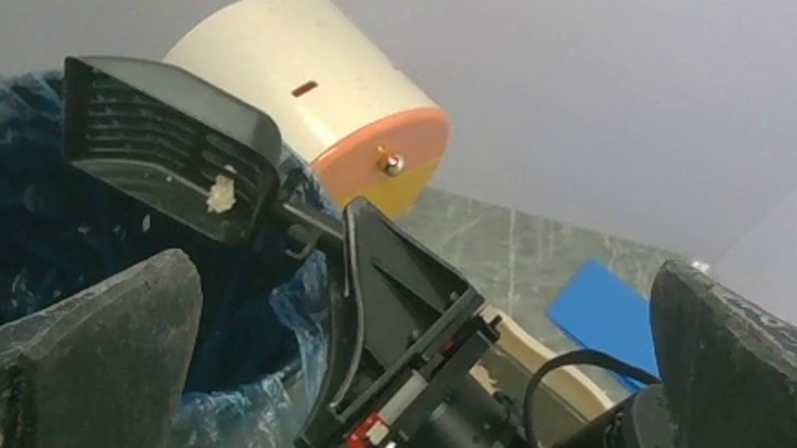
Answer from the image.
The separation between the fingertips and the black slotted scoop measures 10.5 in.
